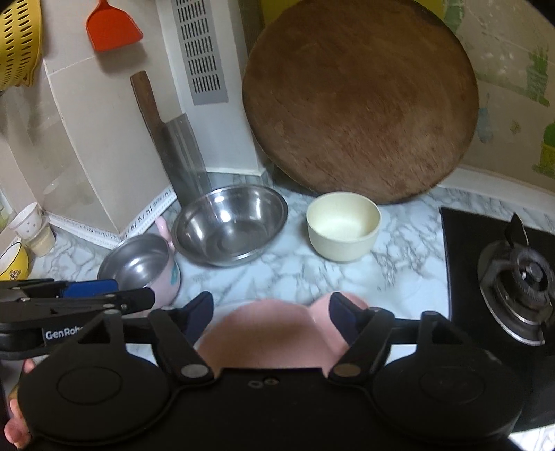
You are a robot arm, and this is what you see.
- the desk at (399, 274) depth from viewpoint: 13.7 in
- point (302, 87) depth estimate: 13.6 in
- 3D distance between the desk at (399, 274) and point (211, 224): 13.3 in
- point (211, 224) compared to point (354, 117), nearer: Point (354, 117)
